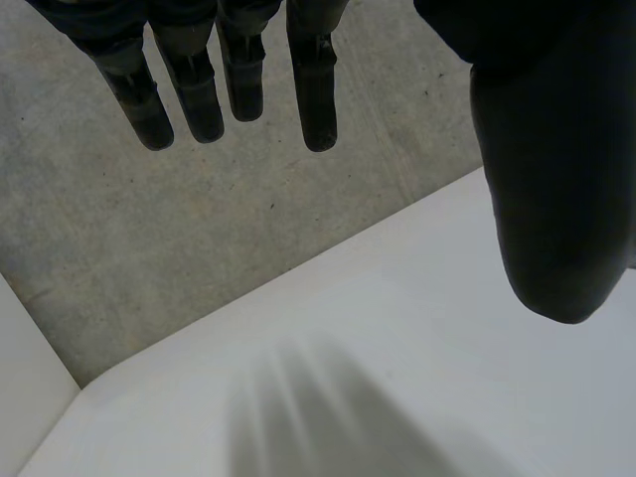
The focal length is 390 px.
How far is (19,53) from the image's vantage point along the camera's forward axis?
49.0 cm

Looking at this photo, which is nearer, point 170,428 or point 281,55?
point 170,428

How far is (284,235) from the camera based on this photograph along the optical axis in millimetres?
598

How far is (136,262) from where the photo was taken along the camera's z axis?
1.803ft

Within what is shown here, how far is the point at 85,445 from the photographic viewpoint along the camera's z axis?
1.147ft

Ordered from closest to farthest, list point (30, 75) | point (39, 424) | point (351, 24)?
point (39, 424) < point (30, 75) < point (351, 24)

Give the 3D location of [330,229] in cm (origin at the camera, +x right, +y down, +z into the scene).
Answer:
(1.8, -2.0, 61.5)

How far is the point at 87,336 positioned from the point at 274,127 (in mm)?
399

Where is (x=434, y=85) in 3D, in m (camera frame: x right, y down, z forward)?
(0.189, -0.255, 0.635)

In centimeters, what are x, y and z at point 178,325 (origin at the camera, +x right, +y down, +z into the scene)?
(-20.6, 12.3, 57.0)

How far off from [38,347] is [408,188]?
1.875 ft

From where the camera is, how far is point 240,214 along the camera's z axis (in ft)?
1.90

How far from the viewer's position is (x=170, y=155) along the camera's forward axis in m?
0.55

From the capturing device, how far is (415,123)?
2.078 feet

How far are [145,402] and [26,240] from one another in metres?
0.30

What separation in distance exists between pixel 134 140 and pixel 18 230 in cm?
19.0

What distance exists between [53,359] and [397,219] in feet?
1.69

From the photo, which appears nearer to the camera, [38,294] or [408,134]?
[38,294]

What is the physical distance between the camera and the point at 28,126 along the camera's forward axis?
50.0 cm

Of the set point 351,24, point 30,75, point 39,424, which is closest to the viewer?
point 39,424

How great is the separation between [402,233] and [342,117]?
209mm

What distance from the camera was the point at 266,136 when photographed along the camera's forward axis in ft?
1.89

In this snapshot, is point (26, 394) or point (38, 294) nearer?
point (26, 394)
